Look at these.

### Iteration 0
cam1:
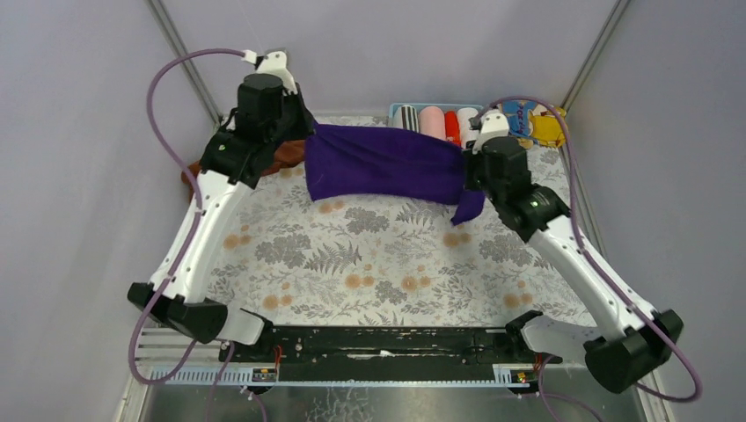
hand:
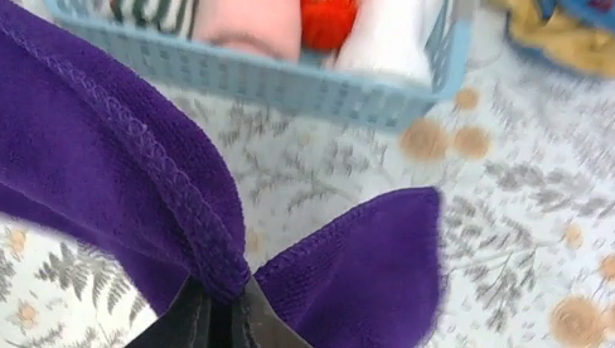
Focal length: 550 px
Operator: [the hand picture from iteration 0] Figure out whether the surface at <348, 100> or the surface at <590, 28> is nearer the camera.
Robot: The surface at <348, 100>

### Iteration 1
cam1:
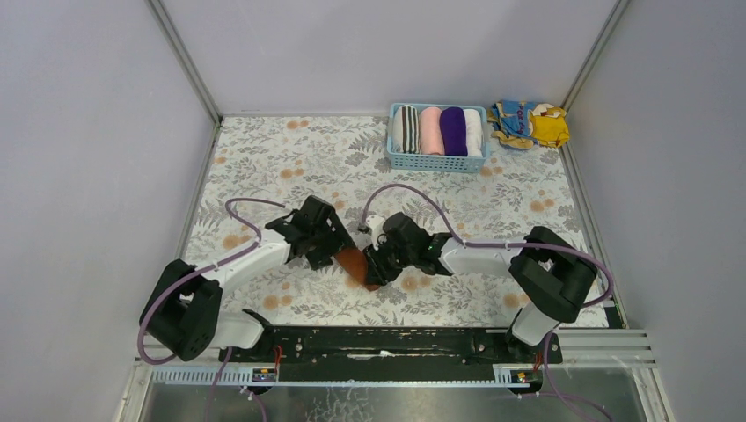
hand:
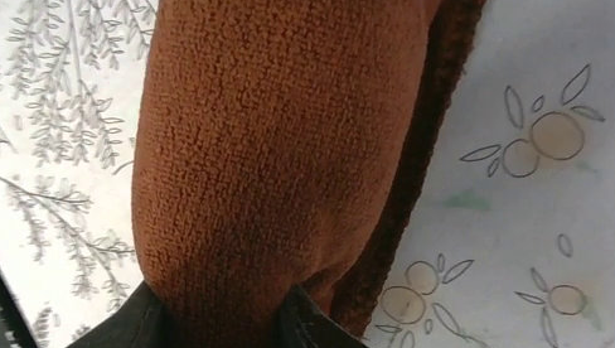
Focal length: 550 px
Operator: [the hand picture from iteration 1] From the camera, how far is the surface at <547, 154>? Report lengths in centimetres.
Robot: 15.2 cm
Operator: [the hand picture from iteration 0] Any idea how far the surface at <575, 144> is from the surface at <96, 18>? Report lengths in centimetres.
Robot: 39.3 cm
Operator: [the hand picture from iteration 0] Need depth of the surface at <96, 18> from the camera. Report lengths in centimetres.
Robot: 37.8 cm
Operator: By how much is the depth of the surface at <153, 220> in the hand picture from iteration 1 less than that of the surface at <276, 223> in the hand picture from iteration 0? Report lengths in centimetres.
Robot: 31.6 cm
